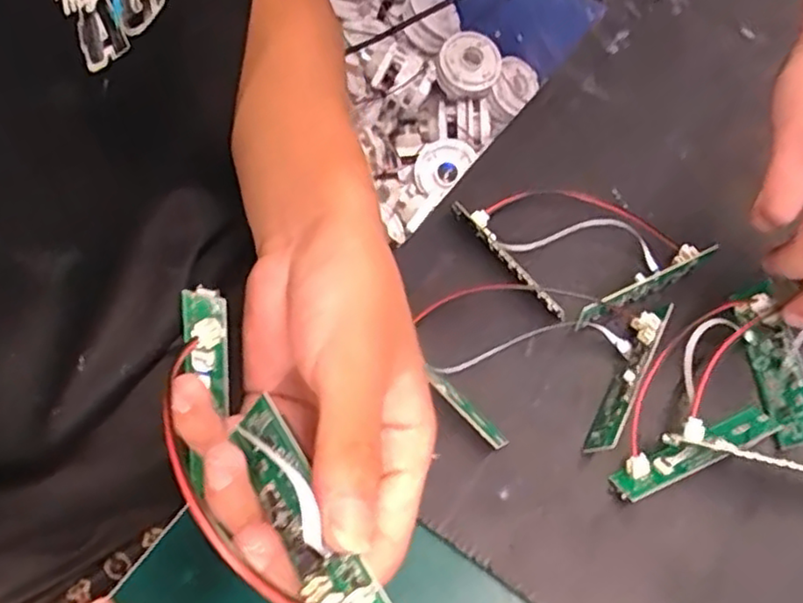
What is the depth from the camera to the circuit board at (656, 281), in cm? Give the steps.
Edge pixels: (577, 318), (715, 252)
Physical size parallel to the image plane ≈ 7.6 cm
Size in pixels = sqrt((715 - 577)^2 + (318 - 252)^2) = 153 px
Focal length ≈ 690 px
Distance from the camera = focal length * physical size / size in pixels = 690 * 7.6 / 153 = 34.3 cm
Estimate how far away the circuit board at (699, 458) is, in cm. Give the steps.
Edge pixels: (615, 492), (771, 417)
Physical size parallel to the image plane ≈ 7.8 cm
Size in pixels = sqrt((771 - 615)^2 + (492 - 417)^2) = 173 px
Distance from the camera = focal length * physical size / size in pixels = 690 * 7.8 / 173 = 31.1 cm
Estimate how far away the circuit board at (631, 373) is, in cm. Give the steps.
Edge pixels: (655, 309), (598, 452)
Physical size parallel to the image plane ≈ 7.2 cm
Size in pixels = sqrt((655 - 598)^2 + (452 - 309)^2) = 154 px
Distance from the camera = focal length * physical size / size in pixels = 690 * 7.2 / 154 = 32.3 cm
